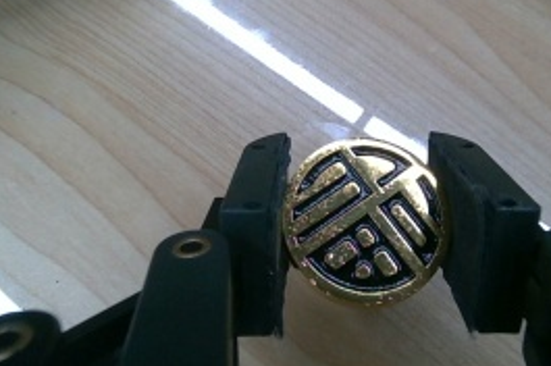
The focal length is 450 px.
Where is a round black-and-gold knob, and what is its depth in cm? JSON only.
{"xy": [364, 219], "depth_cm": 8.6}
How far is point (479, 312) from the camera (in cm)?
7.6
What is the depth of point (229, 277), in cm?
6.2
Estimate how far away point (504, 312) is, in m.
0.08
